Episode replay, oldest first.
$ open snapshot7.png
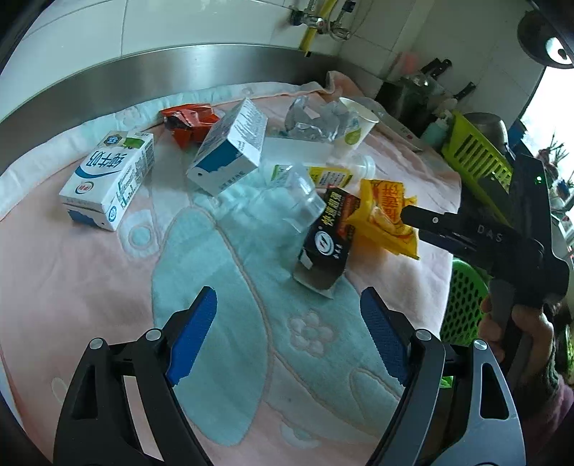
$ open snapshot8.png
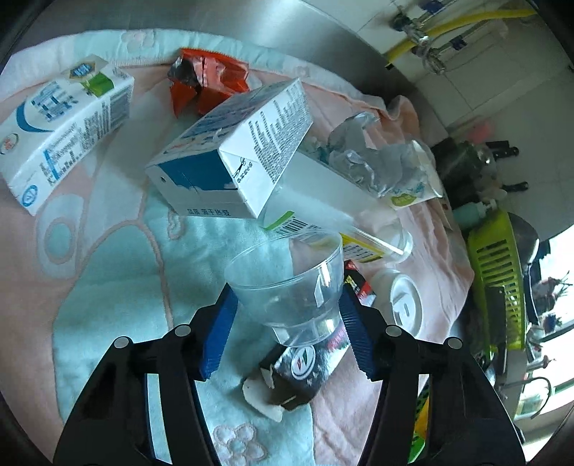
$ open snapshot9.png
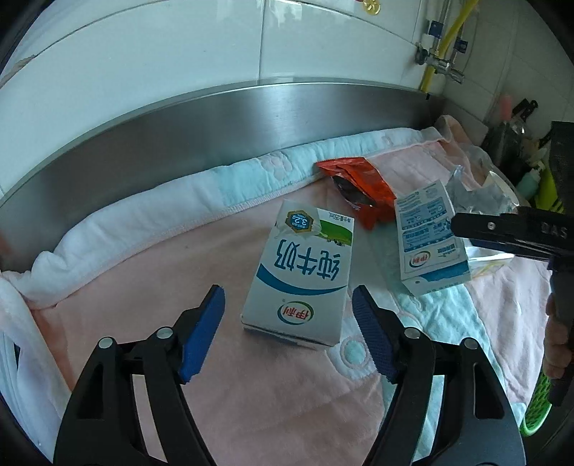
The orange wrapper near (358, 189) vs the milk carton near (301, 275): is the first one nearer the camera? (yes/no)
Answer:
no
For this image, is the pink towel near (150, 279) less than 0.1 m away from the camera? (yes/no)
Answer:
no
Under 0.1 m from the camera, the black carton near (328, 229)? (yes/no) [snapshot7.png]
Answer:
no
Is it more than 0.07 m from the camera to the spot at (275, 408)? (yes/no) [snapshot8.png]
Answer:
yes
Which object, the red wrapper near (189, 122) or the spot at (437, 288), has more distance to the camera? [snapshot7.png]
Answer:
the red wrapper near (189, 122)
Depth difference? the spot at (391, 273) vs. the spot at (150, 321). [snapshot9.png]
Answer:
0.057 m
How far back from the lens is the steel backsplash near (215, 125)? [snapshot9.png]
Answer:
0.193 m
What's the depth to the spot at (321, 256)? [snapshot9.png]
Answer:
0.158 m
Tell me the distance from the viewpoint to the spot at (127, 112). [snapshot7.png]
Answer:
0.226 m
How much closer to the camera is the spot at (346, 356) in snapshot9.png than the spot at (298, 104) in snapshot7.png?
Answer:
0.152 m
